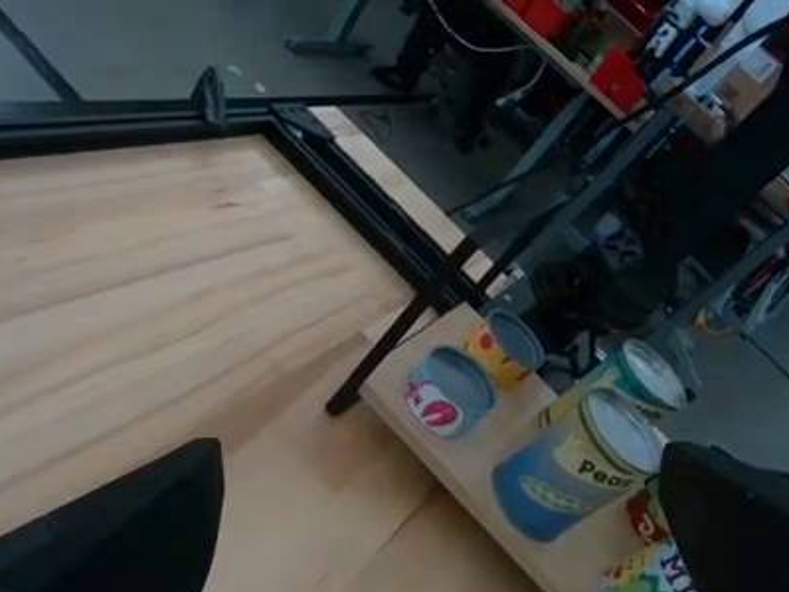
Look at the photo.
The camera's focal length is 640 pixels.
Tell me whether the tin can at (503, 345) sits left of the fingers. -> Nope.
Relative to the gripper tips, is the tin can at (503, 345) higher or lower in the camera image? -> Higher.
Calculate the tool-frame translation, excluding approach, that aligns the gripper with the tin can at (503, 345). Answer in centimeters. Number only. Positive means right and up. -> (7.9, -11.6)
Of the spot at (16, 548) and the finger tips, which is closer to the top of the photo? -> The finger tips.
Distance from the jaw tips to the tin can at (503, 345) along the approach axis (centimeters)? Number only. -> 41.9
